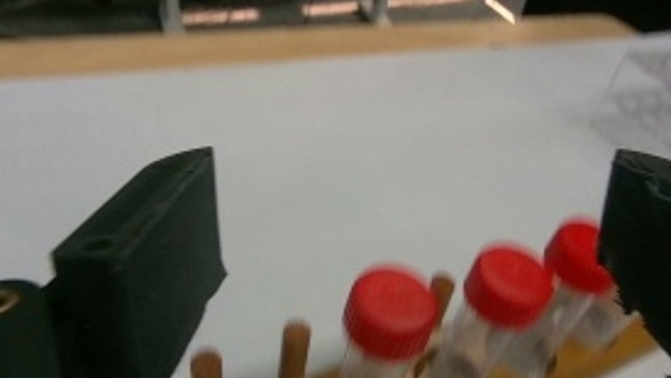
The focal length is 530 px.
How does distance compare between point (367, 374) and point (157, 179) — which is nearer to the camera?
point (157, 179)

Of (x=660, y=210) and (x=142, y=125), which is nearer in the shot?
(x=660, y=210)

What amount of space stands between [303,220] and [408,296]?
20.2cm

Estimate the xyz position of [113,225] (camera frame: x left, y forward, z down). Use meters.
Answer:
(0.030, 0.074, 0.005)

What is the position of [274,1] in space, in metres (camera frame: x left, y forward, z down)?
(0.232, 2.013, -0.721)

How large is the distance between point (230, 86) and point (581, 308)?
1.087 ft

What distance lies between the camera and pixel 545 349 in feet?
0.534

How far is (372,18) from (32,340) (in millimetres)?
2029

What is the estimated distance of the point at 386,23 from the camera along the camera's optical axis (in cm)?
194.6

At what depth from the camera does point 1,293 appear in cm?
6.8

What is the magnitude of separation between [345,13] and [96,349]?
6.791 feet

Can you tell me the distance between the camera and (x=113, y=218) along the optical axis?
0.076 metres

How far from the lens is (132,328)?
71mm

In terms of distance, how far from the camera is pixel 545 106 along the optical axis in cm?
46.7

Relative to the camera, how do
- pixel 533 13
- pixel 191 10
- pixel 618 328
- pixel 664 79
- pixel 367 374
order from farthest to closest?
pixel 191 10 → pixel 533 13 → pixel 664 79 → pixel 618 328 → pixel 367 374

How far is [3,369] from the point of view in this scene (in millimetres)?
55

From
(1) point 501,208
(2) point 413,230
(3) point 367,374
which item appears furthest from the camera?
(1) point 501,208

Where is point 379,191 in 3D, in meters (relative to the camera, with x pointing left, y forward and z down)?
(-0.030, 0.351, 0.001)

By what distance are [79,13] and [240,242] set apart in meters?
1.755

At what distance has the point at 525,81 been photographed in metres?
0.496

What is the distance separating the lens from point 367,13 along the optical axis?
2024mm

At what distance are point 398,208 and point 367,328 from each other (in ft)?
0.742

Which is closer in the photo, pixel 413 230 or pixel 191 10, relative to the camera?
pixel 413 230
